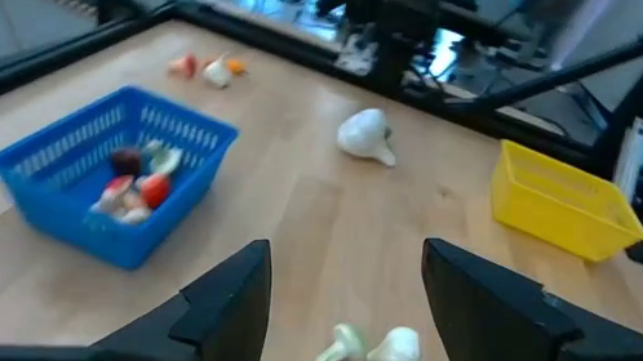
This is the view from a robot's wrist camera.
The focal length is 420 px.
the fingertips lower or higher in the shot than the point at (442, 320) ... Higher.
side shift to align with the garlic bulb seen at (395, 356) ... 46 mm right.
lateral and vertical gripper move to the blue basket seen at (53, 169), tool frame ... 201 mm left and 35 mm down.
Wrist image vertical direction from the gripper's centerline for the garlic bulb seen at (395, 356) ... Down.
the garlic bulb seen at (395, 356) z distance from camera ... 270 mm.
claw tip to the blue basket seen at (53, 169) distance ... 287 mm.
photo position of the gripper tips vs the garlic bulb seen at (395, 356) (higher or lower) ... Higher.
